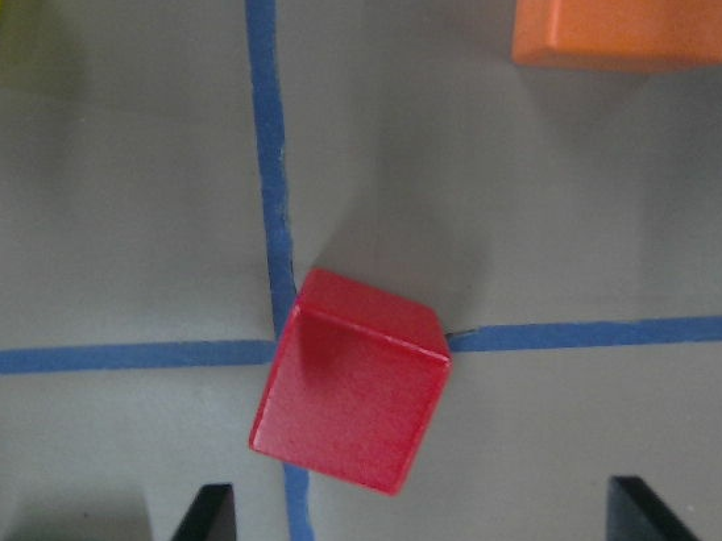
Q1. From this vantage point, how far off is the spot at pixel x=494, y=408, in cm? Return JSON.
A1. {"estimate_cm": 23.3}

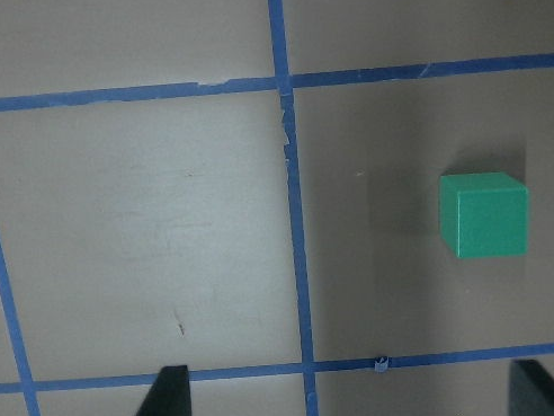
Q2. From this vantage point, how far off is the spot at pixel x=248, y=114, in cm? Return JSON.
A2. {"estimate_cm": 38.9}

